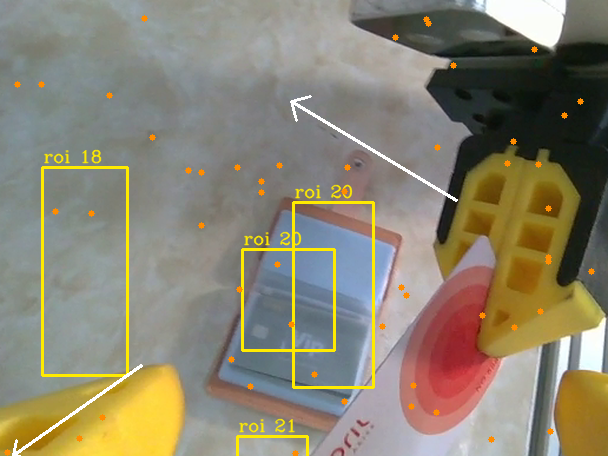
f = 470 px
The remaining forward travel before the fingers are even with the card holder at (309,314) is 21 centimeters.
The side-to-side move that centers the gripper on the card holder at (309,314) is 4 centimeters to the left.
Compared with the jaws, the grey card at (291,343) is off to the left.
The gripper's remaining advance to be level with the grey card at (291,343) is 19 centimeters.
